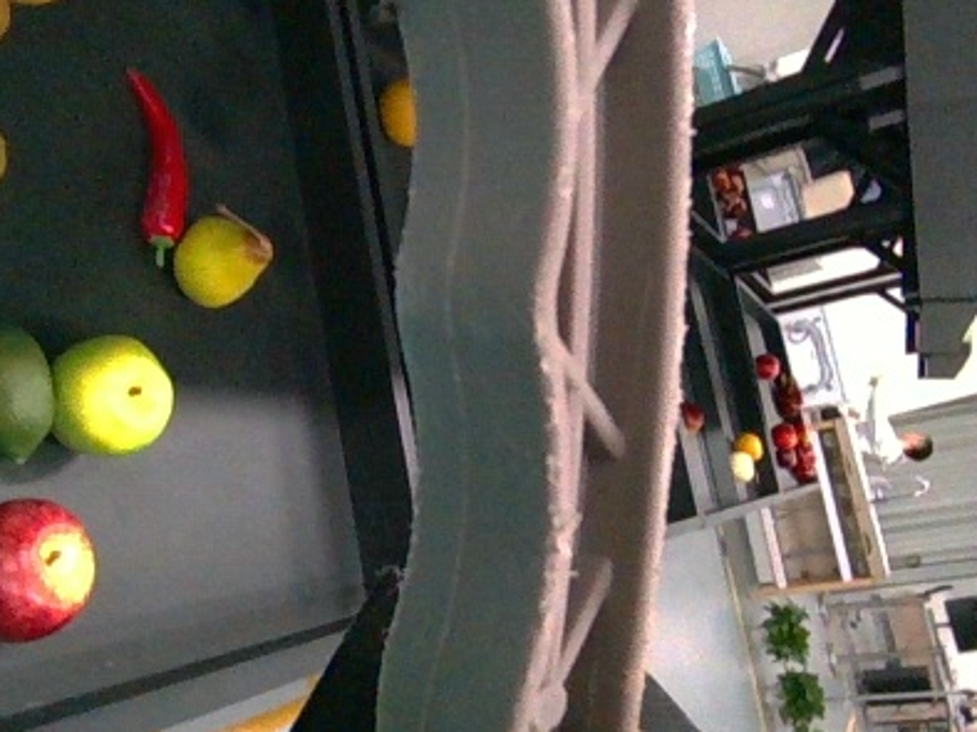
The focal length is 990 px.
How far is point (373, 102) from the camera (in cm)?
105.4
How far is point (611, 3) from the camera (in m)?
0.067
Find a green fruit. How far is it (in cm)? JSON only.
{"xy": [11, 393], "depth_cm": 58.1}
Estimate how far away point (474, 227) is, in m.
0.067
